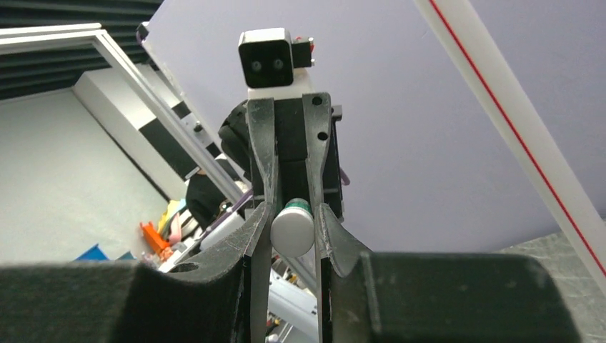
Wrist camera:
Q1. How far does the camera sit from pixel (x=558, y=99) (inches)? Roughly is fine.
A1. around 20 in

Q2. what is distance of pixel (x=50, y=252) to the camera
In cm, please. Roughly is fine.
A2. around 243 cm

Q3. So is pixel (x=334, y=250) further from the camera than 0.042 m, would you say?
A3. yes

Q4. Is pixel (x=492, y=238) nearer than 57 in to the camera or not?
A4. yes

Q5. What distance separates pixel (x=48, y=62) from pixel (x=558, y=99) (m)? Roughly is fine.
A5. around 3.72 m

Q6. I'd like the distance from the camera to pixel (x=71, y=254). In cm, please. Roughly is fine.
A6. around 253 cm

